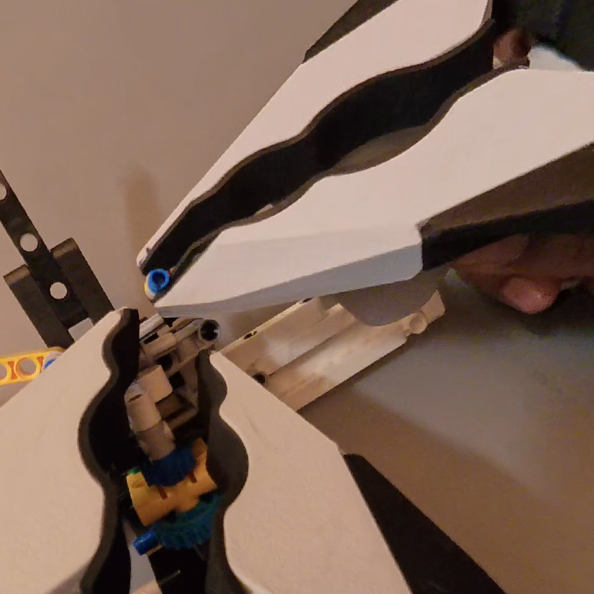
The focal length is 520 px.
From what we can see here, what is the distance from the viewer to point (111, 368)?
10.3 centimetres

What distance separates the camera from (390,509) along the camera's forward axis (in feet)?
0.27

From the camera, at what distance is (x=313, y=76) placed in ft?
0.47

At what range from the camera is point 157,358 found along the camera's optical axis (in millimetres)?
139

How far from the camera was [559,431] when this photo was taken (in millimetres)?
214

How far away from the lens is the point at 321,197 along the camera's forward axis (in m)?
0.12

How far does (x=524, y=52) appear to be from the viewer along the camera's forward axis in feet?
0.51

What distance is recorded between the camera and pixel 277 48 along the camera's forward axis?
26.6 centimetres

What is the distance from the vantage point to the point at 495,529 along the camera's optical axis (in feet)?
0.63

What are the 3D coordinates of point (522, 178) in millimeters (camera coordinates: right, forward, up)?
(40, 115, 20)
